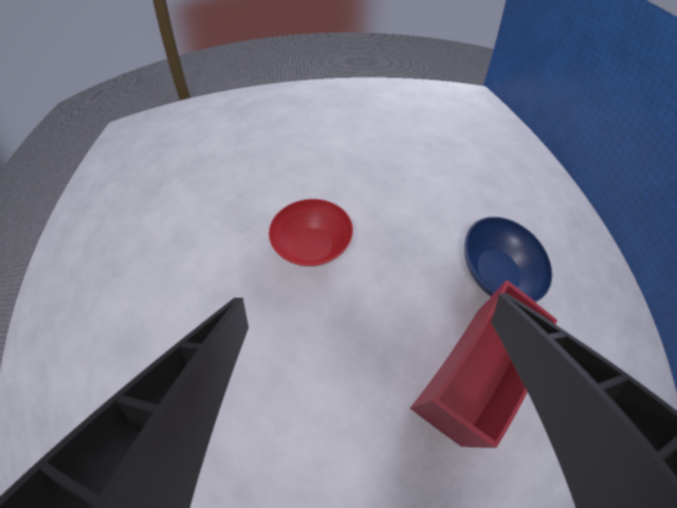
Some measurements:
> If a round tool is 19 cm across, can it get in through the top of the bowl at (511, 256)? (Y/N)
N.
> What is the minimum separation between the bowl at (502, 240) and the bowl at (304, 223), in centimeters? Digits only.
13
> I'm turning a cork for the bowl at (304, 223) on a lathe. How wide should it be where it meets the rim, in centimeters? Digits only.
9
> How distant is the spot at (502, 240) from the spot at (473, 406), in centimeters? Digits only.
21
